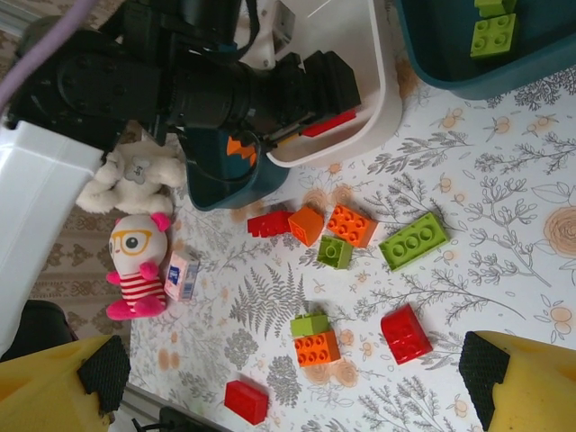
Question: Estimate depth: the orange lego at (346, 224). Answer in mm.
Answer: About 386 mm from the camera.

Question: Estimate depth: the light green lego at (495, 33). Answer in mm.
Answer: About 301 mm from the camera.

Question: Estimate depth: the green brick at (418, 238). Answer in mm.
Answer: About 341 mm from the camera.

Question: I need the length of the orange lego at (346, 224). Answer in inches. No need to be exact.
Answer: Around 2 in long.

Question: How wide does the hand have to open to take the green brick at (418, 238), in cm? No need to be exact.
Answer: 3 cm

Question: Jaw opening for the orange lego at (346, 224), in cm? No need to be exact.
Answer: Close to 3 cm.

